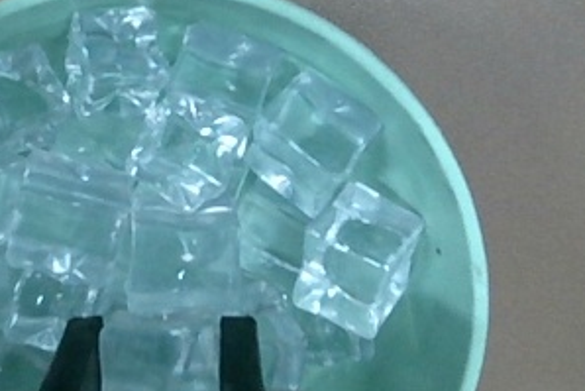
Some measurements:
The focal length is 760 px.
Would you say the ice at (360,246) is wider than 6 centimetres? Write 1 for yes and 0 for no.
0
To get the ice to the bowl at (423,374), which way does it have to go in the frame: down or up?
down
